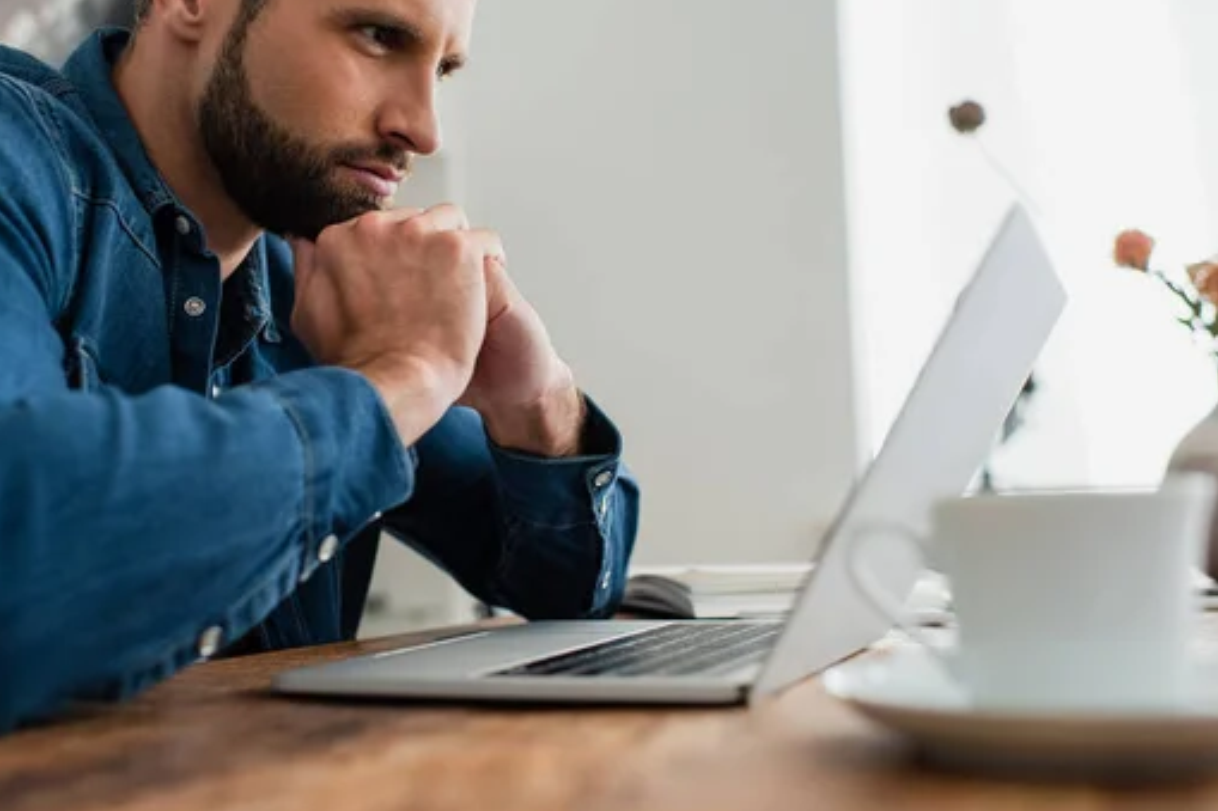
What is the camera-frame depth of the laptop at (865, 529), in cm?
64.8
